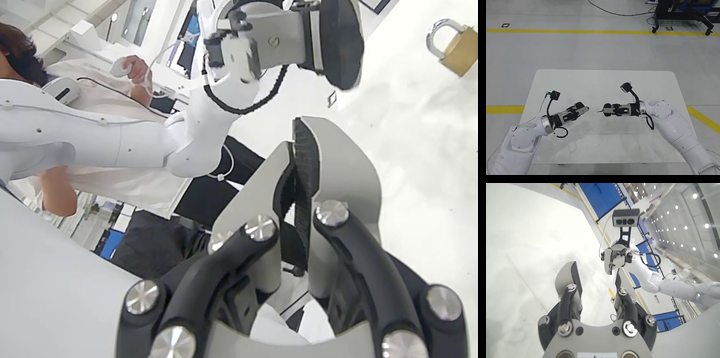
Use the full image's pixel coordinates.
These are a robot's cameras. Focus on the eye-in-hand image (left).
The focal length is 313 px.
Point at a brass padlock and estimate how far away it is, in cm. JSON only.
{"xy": [458, 49], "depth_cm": 32.3}
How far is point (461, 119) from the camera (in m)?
0.31
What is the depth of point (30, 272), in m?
0.30
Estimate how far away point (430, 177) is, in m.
0.32
